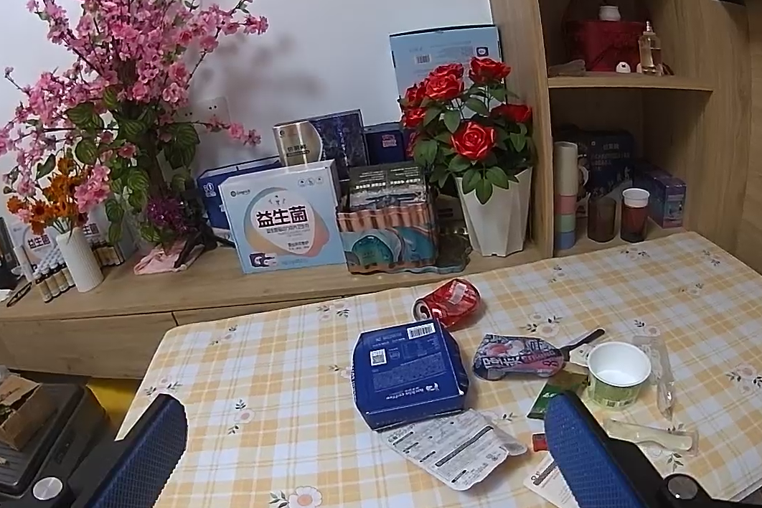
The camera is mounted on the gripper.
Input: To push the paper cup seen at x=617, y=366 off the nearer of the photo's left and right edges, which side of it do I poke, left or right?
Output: left
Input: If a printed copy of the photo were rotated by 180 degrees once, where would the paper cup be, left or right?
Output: left
